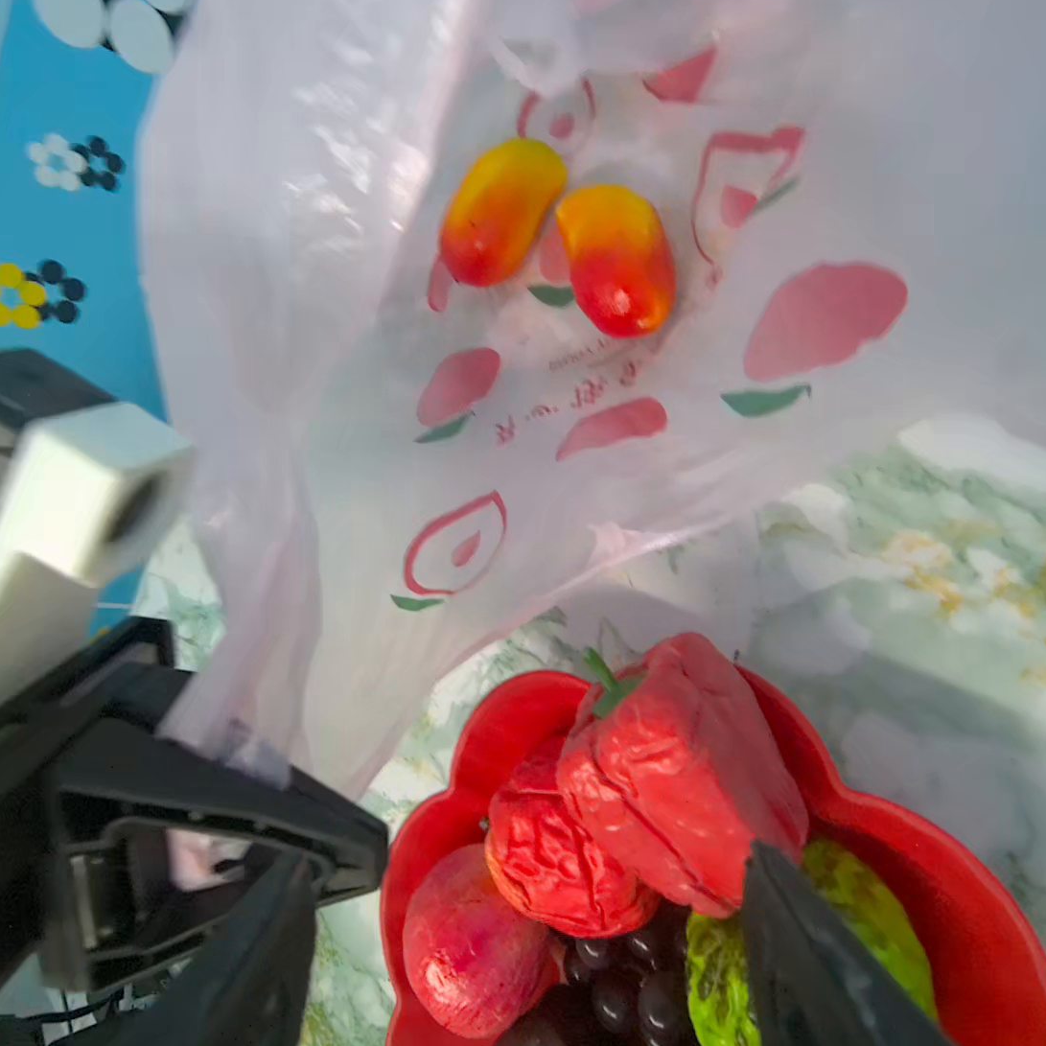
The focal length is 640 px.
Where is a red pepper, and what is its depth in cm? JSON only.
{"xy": [675, 783], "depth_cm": 18.2}
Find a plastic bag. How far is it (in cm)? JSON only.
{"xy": [1020, 192], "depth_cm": 24.3}
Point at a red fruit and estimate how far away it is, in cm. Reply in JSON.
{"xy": [476, 951], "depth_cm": 24.4}
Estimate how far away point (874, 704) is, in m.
0.242
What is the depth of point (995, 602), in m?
0.227
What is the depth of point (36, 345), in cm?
52.3
